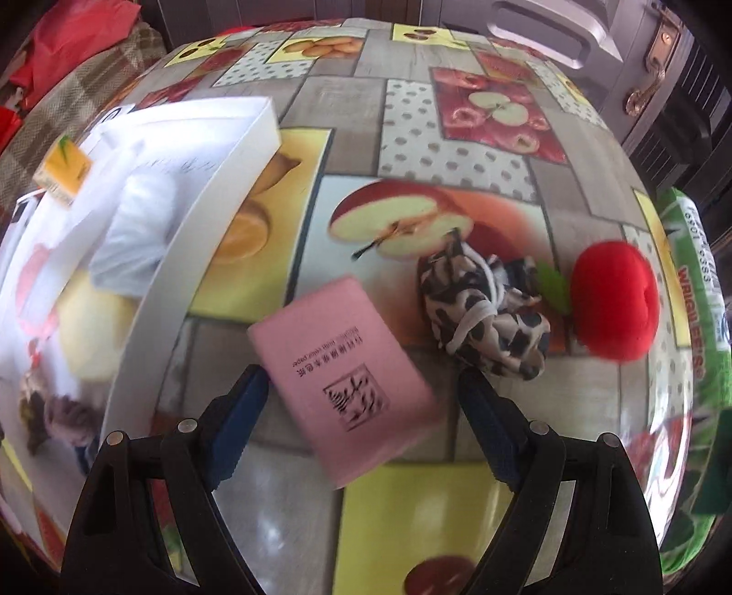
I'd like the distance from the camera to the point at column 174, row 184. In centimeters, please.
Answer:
14.6 centimetres
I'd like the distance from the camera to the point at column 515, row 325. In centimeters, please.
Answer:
9.9 centimetres
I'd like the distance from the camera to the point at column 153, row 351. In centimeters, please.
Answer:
10.6 centimetres
